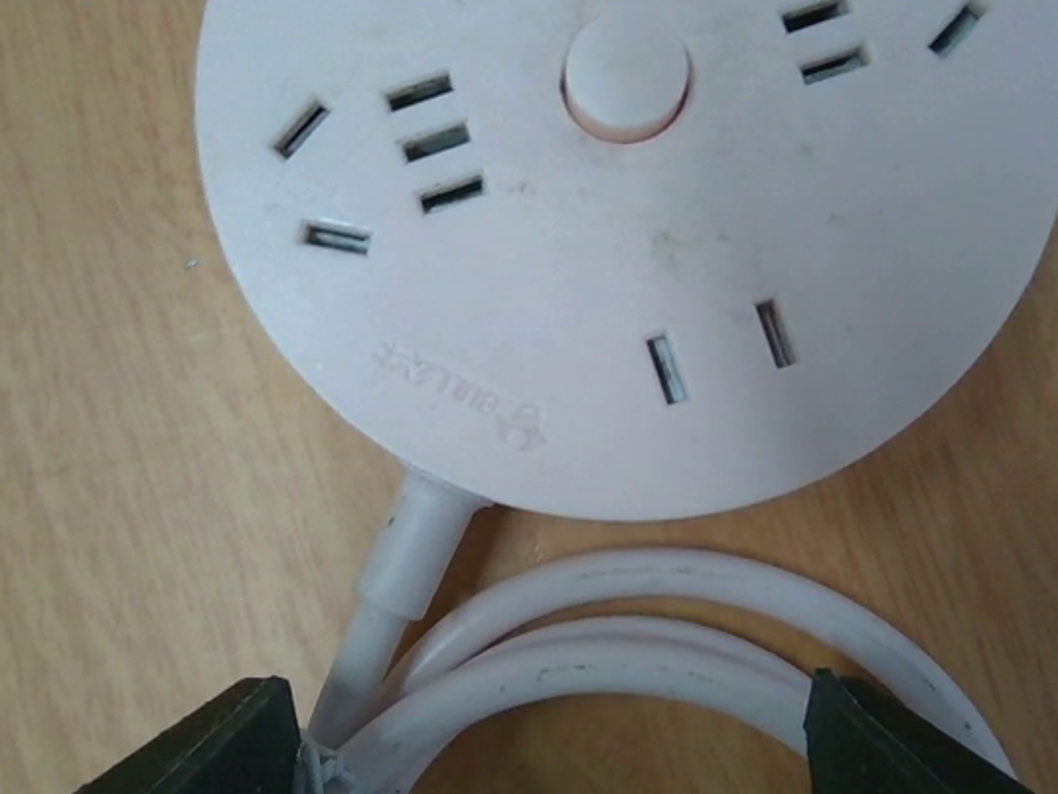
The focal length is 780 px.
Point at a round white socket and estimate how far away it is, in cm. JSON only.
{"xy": [626, 249], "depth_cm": 8.7}
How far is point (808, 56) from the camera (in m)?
0.087
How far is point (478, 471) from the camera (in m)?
0.087
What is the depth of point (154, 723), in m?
0.115
